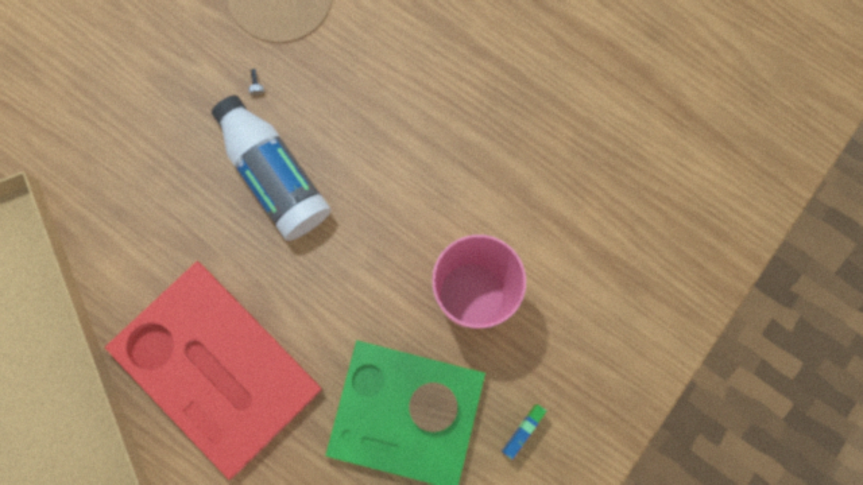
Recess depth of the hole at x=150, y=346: 1.7 centimeters
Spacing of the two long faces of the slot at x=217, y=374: 1.7 centimeters
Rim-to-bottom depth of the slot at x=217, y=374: 0.9 centimeters
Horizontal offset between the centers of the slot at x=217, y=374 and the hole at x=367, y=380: 13.3 centimeters
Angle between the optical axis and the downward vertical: 10 deg
